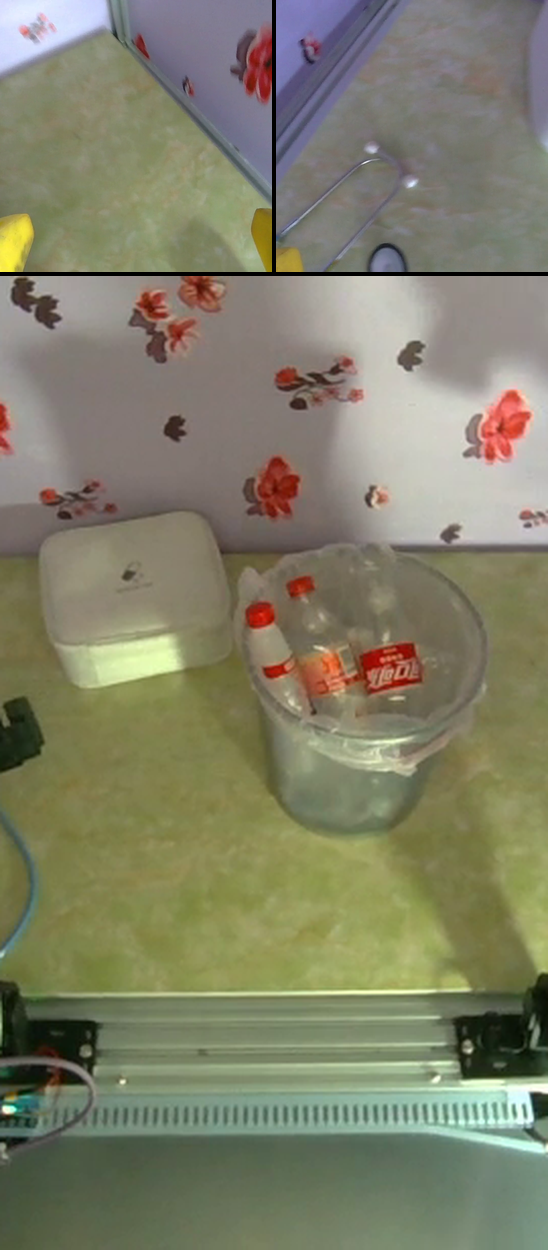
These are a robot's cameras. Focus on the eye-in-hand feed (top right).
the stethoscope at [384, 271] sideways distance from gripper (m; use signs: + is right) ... -0.043
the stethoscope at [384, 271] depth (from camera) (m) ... 0.233
